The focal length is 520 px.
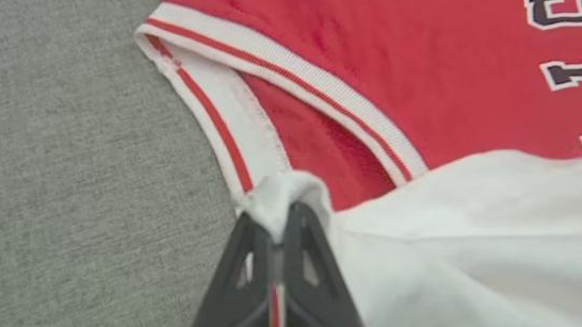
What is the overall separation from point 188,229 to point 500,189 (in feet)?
0.313

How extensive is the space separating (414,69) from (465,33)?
0.108 ft

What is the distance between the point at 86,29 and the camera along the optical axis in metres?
0.190

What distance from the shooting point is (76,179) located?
6.20 inches

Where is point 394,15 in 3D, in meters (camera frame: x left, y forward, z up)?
(-0.040, 0.206, 0.057)

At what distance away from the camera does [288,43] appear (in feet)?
0.624

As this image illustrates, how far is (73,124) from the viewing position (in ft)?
0.550

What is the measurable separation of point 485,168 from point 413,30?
6.6cm

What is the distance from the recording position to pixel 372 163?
17.1cm

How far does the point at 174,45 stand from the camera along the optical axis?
0.189m

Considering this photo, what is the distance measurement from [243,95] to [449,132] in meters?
0.072

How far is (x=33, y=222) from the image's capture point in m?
0.149

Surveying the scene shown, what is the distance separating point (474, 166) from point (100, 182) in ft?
0.386

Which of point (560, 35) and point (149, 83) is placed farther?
point (560, 35)

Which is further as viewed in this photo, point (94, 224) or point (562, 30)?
point (562, 30)

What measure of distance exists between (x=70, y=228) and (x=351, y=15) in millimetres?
126

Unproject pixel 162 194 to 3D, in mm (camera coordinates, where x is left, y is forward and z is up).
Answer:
(40, 159, -10)

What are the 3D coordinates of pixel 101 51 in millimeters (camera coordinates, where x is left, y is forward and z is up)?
(68, 185, 40)

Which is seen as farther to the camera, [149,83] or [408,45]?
[408,45]

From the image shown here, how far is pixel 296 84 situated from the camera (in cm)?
18.1

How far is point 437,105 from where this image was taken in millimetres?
188

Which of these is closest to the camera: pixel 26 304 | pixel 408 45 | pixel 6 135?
pixel 26 304

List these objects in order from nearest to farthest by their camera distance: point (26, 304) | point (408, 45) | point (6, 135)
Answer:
point (26, 304)
point (6, 135)
point (408, 45)
